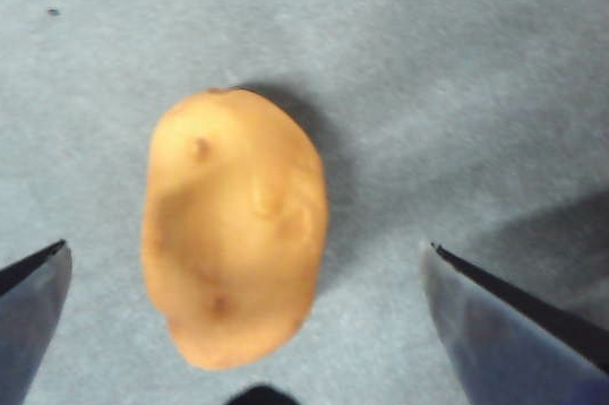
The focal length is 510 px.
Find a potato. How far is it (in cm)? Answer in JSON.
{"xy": [236, 208], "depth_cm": 15.2}
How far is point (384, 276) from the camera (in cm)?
21.0
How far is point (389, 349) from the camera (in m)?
0.22
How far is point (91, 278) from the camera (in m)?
0.21
